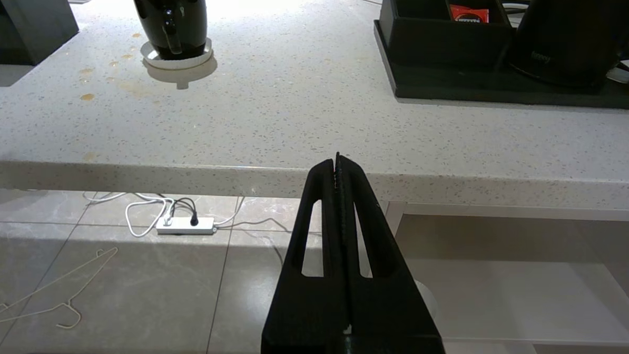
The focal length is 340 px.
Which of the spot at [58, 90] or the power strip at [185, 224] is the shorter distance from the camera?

The spot at [58, 90] is closer to the camera.

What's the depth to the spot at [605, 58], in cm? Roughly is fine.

Its depth is about 43 centimetres.

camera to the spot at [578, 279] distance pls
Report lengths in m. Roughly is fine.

About 0.68 metres from the camera.

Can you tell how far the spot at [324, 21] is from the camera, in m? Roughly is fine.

0.60 metres or so.

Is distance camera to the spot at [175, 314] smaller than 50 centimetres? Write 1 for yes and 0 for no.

0

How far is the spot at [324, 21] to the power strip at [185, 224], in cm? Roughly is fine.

Best guess: 99 centimetres.

